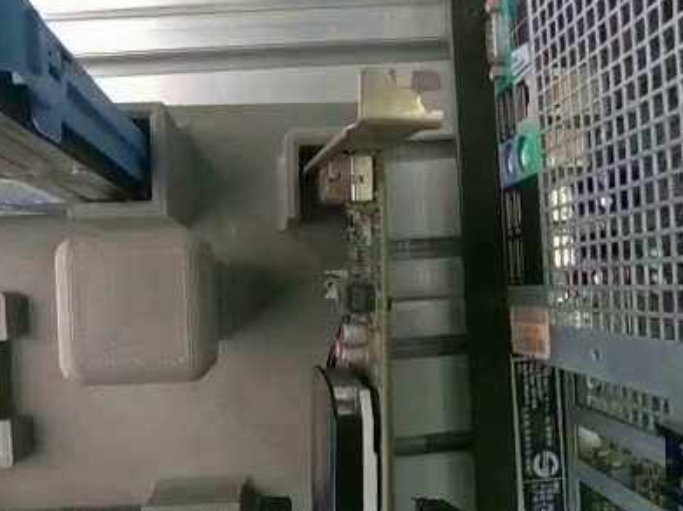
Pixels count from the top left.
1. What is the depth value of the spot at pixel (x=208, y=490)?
around 0.258m
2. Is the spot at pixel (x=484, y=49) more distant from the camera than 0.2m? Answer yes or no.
yes
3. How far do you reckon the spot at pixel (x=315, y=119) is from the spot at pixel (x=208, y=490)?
around 0.151m
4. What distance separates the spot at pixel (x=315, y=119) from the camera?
around 0.275m
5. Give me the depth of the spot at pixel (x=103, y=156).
around 0.192m
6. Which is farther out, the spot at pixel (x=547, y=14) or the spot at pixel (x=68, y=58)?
the spot at pixel (x=547, y=14)
